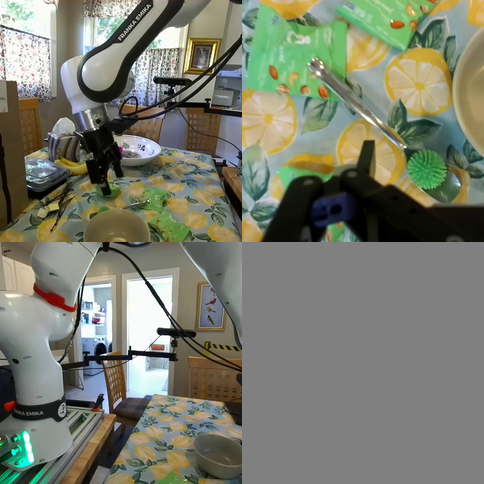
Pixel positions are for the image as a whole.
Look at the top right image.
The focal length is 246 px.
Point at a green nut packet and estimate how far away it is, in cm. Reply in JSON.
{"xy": [296, 54], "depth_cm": 25.6}
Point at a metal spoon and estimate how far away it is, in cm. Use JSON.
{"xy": [355, 102], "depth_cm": 26.7}
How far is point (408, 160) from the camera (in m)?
0.267
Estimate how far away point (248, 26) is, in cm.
27.9
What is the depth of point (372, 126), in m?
0.274
